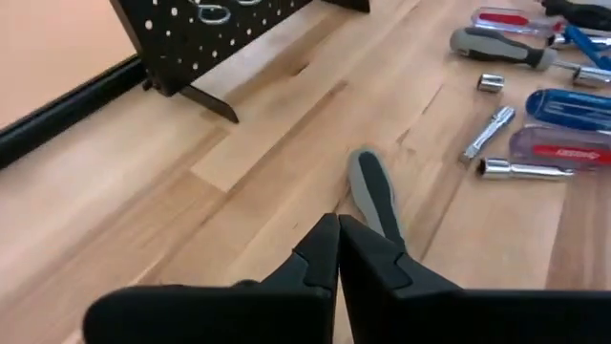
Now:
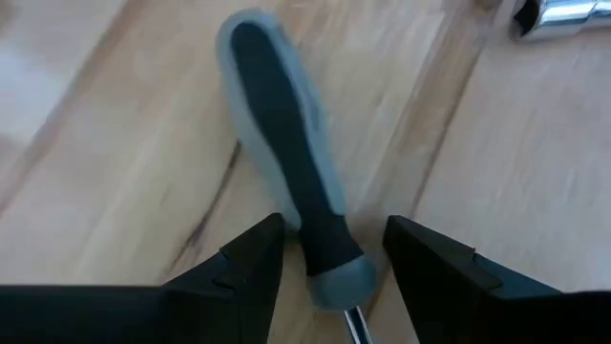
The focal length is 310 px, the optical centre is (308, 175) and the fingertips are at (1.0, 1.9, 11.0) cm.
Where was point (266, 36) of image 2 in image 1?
[376, 158]
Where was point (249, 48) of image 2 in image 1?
[366, 161]
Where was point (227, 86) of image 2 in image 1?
[352, 174]
